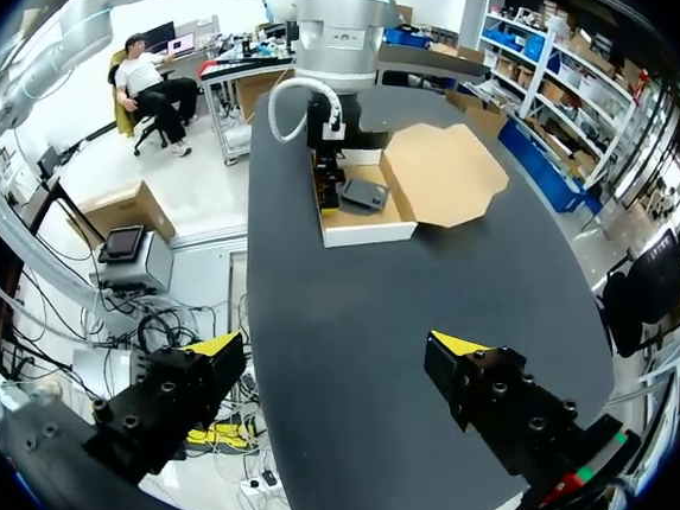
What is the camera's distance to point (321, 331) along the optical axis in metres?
0.311

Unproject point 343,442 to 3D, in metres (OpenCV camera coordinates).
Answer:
(0.005, 0.223, 0.235)

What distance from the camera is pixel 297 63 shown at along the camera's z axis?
225mm

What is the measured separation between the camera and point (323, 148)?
318 mm

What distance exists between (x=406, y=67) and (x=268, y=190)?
2.037 meters

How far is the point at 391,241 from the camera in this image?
39.1 cm

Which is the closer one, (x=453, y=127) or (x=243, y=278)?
(x=453, y=127)

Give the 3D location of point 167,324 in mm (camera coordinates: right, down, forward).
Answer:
(-742, 304, 865)

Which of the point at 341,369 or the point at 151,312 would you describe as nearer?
the point at 341,369

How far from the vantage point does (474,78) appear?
1.766 metres

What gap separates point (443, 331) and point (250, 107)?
1.752 metres

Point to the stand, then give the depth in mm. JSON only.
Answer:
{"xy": [364, 193], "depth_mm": 425}

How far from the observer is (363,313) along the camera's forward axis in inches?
12.85

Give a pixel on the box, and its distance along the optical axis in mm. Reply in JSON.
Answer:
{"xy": [364, 233], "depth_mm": 367}

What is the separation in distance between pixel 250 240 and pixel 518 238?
0.504m

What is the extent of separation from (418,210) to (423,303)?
0.142 meters

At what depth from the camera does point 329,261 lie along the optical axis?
0.367m

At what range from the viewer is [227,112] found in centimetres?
186.6

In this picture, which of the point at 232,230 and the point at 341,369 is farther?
the point at 232,230
